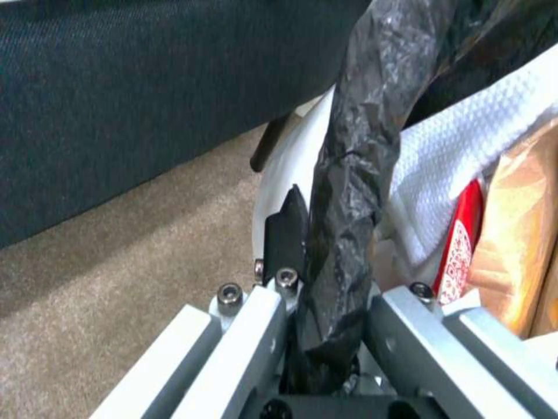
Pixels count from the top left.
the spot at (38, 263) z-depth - 350 mm.
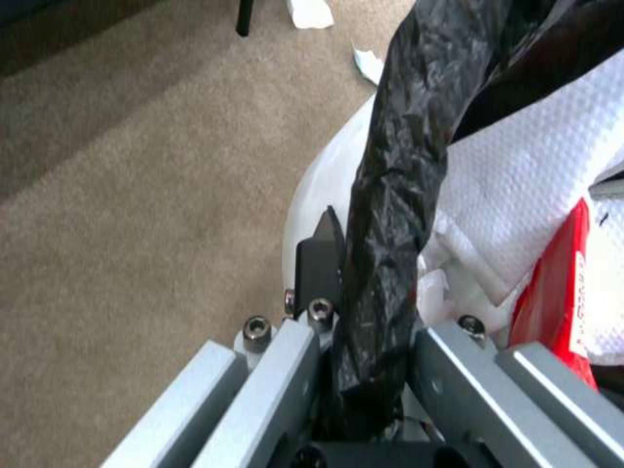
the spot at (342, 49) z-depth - 719 mm.
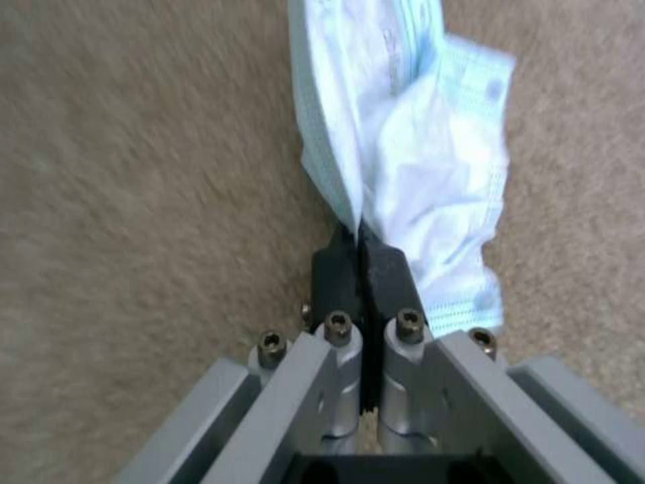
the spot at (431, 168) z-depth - 125 mm.
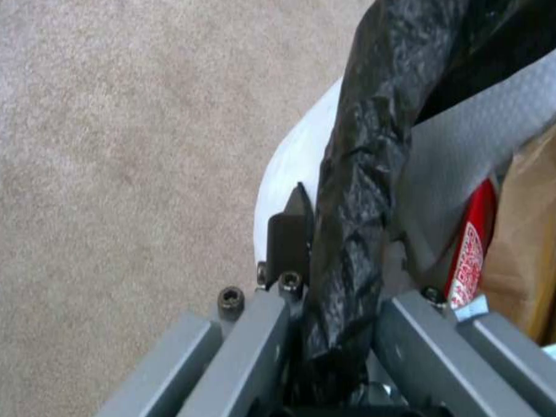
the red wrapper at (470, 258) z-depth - 138 mm.
